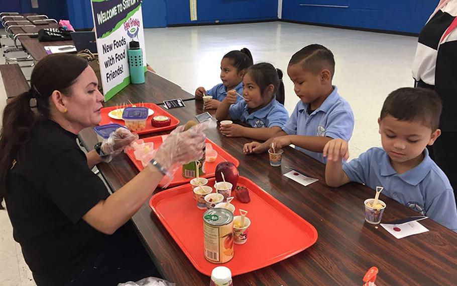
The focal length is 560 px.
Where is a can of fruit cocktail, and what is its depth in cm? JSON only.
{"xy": [218, 235], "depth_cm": 116.7}
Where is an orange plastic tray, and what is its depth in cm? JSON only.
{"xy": [262, 231], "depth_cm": 132.5}
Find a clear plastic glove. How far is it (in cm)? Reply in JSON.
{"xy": [182, 148], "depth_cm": 132.3}
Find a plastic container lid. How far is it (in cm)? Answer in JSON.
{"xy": [106, 130], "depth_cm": 190.6}
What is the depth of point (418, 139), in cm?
141.3
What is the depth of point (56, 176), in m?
1.25
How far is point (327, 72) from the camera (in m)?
1.78
